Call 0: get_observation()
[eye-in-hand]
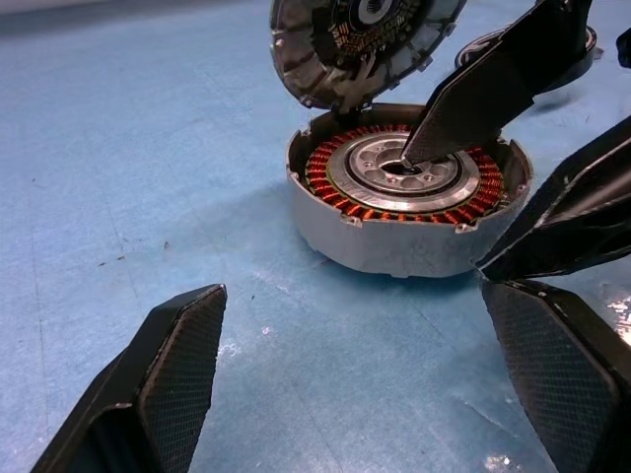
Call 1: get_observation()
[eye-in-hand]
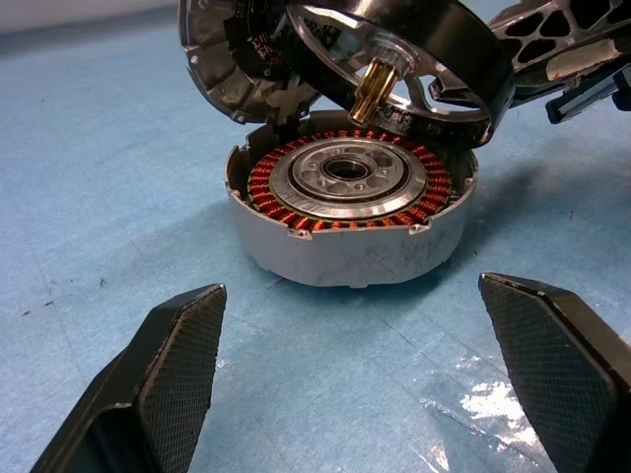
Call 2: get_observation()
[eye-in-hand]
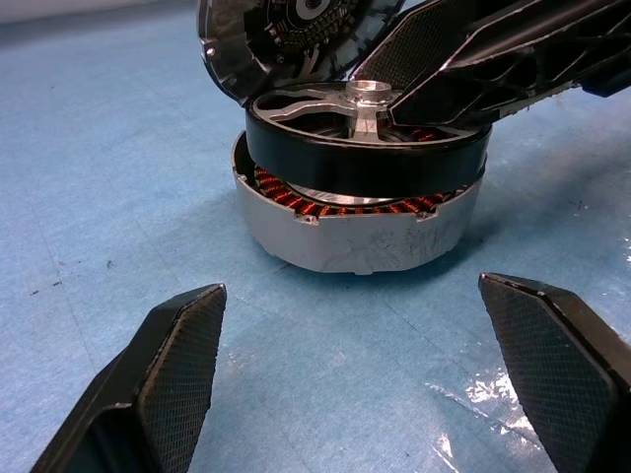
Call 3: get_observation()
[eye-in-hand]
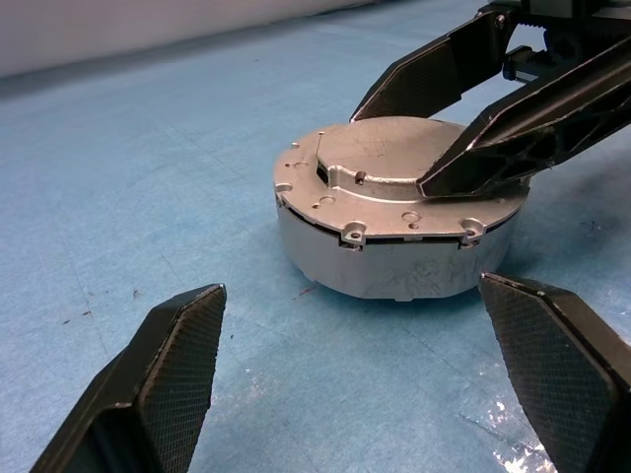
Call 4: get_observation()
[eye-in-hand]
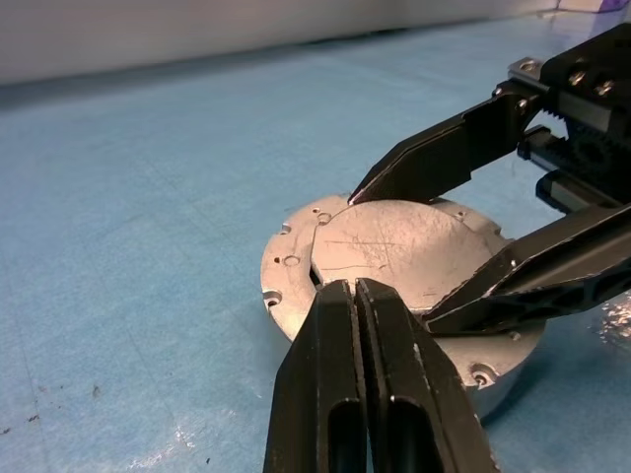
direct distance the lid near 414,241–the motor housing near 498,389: 0.049 metres.
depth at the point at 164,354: 0.145 metres.
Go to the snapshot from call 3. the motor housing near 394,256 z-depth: 0.119 metres.
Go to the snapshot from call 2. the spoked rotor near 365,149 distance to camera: 0.104 metres.
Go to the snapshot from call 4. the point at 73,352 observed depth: 0.146 metres.
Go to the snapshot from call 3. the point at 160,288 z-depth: 0.158 metres.
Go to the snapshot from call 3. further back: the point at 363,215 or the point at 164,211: The point at 164,211.
